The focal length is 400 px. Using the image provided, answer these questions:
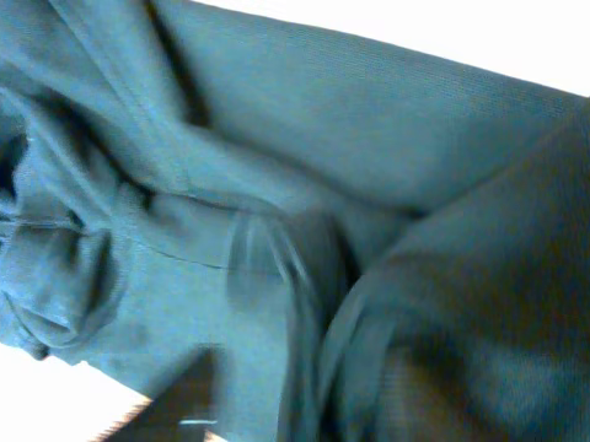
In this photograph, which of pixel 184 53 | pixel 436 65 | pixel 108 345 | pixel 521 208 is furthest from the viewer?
pixel 108 345

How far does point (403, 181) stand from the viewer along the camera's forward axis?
0.459 feet

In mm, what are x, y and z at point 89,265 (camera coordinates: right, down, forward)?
(-94, 20, 183)

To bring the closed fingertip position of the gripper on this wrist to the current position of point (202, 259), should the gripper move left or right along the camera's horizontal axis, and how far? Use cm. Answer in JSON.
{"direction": "left", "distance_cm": 4.2}

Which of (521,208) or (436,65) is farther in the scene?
(436,65)

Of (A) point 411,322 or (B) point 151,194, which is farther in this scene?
(B) point 151,194

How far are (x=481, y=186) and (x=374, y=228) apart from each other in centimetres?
3.8

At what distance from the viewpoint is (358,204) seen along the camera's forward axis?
14.6cm

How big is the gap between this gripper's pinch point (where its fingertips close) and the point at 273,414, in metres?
0.108

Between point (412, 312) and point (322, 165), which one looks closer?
point (412, 312)

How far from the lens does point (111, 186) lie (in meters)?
0.178

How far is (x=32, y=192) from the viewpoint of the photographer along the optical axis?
0.187 metres

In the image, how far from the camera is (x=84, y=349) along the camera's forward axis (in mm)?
222

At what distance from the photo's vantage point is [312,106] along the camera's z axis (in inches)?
5.86

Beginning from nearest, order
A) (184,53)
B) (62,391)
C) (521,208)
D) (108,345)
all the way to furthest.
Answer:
(521,208) < (184,53) < (108,345) < (62,391)

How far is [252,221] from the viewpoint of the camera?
0.162 metres

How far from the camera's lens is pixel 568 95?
12.3 centimetres

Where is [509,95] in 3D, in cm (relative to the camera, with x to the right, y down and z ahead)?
(6.9, -4.1, 12.6)

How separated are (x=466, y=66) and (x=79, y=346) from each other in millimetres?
233

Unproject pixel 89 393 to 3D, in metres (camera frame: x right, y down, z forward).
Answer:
(-0.133, 0.112, 0.258)

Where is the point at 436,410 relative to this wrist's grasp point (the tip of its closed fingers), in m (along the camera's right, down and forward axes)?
(0.020, -0.005, -0.034)

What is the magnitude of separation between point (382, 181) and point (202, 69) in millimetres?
88

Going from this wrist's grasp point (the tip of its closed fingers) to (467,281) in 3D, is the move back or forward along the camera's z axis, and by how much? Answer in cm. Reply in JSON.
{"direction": "forward", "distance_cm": 2.0}

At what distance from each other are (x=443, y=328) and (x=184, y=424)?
7.7 centimetres

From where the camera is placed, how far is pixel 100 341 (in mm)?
215

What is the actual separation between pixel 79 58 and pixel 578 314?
0.689 ft

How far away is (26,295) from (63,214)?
39 millimetres
